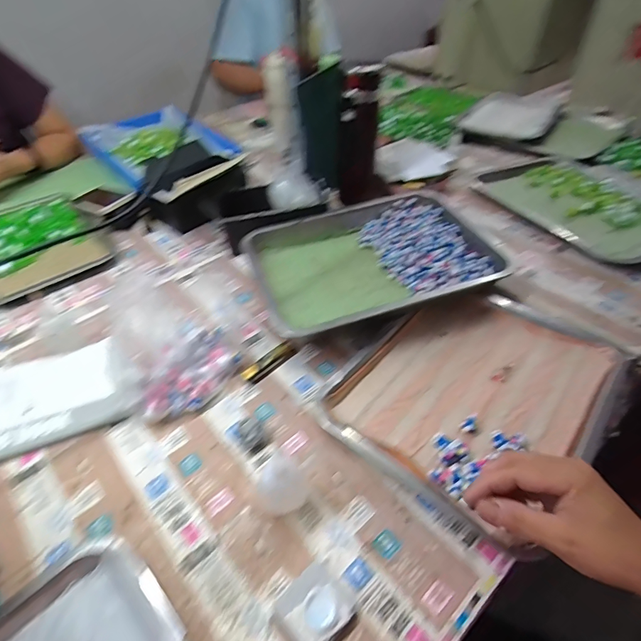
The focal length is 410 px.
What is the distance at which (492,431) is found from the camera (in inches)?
17.41

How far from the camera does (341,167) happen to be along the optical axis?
0.732m

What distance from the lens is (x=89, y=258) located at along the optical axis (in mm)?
695

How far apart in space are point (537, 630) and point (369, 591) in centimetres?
25.1

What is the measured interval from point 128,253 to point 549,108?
2.984 ft

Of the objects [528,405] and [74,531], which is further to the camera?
[528,405]

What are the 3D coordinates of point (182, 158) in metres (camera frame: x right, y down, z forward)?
(-0.285, -0.333, 0.837)

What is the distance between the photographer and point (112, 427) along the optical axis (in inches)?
17.96

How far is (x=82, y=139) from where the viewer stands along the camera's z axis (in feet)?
3.255

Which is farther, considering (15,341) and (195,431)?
(15,341)

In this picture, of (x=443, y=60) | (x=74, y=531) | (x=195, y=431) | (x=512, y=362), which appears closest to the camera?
(x=74, y=531)

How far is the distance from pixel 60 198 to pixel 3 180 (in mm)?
154

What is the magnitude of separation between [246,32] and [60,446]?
4.133 ft

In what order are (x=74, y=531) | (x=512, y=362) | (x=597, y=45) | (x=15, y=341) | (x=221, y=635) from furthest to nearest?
1. (x=597, y=45)
2. (x=15, y=341)
3. (x=512, y=362)
4. (x=74, y=531)
5. (x=221, y=635)

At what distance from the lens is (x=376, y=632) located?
0.320m

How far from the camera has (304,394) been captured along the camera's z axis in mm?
486

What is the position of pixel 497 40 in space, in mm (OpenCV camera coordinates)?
(457, -723, 1047)

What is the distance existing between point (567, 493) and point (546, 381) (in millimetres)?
219

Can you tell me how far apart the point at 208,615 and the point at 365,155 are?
67.5cm

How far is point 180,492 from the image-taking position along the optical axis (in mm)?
405

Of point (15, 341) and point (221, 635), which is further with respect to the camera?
point (15, 341)

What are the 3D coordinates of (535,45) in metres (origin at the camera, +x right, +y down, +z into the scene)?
(0.532, -0.679, 1.004)

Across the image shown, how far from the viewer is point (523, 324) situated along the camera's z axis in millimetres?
537
